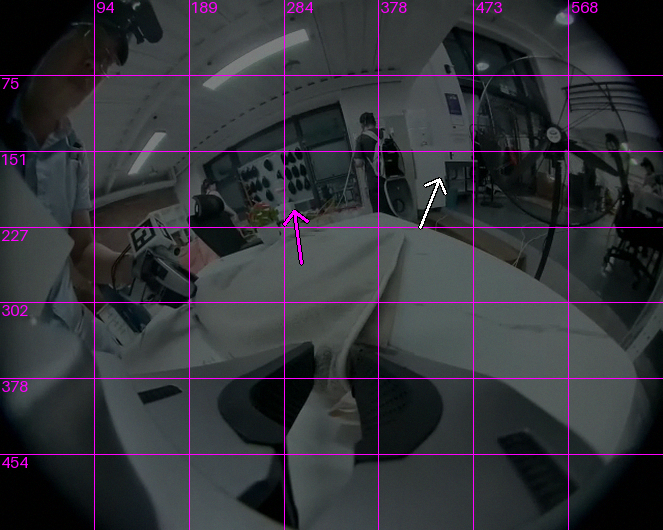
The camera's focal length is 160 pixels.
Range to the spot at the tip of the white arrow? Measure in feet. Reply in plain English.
About 6.7 feet from the camera.
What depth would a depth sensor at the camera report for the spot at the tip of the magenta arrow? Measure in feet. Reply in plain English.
I'd say 9.5 feet.
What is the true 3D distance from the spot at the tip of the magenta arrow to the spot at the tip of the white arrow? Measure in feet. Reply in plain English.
Estimated: 8.6 feet.
